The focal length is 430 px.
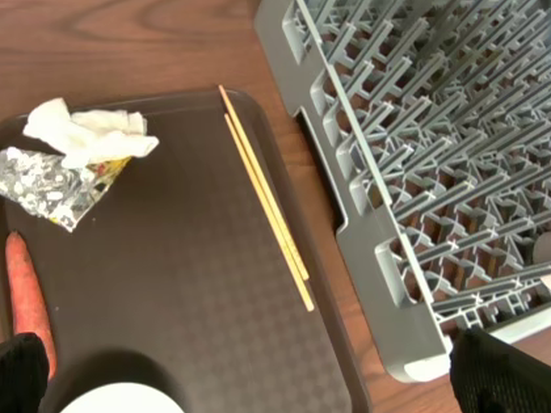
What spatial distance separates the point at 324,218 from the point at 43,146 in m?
0.308

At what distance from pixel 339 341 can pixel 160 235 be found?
210 mm

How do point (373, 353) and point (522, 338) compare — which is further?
point (522, 338)

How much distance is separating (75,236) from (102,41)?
0.241 meters

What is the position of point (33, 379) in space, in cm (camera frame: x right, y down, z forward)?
(-5.2, 3.7, 8.8)

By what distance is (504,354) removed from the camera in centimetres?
8.0

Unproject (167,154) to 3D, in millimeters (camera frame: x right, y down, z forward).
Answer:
(-118, -57, 456)

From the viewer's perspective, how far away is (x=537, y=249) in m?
0.535

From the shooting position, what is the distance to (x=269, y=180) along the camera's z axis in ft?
1.596

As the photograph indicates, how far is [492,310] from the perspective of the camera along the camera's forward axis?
0.500 meters

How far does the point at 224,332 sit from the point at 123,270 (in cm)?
11.4

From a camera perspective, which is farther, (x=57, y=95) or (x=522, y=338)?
(x=522, y=338)

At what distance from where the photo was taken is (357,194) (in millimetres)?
445

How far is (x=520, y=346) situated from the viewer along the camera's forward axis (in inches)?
20.14

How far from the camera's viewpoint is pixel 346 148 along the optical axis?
453 mm

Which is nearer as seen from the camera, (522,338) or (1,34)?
(1,34)

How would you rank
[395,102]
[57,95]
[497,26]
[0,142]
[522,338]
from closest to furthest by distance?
[0,142], [57,95], [522,338], [395,102], [497,26]

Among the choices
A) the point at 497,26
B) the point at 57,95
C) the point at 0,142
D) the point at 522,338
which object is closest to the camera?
the point at 0,142

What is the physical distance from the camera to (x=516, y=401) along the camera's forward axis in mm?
76

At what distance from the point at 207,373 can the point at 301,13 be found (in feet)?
1.276

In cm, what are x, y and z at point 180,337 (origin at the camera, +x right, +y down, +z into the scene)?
(-9.0, 12.3, 39.7)

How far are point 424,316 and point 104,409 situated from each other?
279mm

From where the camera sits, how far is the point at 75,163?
39.4cm
